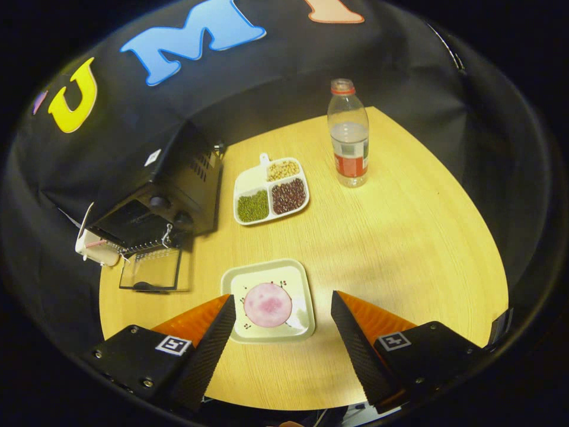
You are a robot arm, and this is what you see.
Estimate the camera's range to point (x=327, y=185). Report lengths in centimetres. -> Approximately 36.3 centimeters
closest to cam between point (x=326, y=321) and point (x=191, y=302)? -> Point (x=326, y=321)
I want the one farther from the camera, point (x=437, y=211) or point (x=371, y=150). -> Point (x=371, y=150)
depth from camera for point (x=290, y=201)
Report lengths in centimetres. -> Approximately 35.2 centimeters
Find the real distance, not the image one, between point (x=327, y=185) and point (x=256, y=125). Report lengths in centimetres. -> Approximately 31.9 centimeters
Point (x=191, y=302) to point (x=371, y=150), how far? Report lengths in centimetres. -> Approximately 53.5 centimeters
Tell me how far it is between point (x=290, y=201) and point (x=326, y=321). Report lengths in centimetres. -> Approximately 24.1 centimeters
